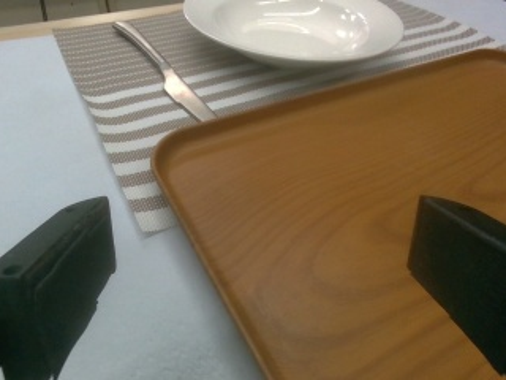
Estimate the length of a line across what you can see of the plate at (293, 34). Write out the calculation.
True size ≈ 18.1 cm
Edges: (201, 33), (402, 33)
Apparent size = 402 − 201 = 201 px
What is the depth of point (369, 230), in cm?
19.1
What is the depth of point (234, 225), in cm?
19.0
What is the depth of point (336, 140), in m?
0.244
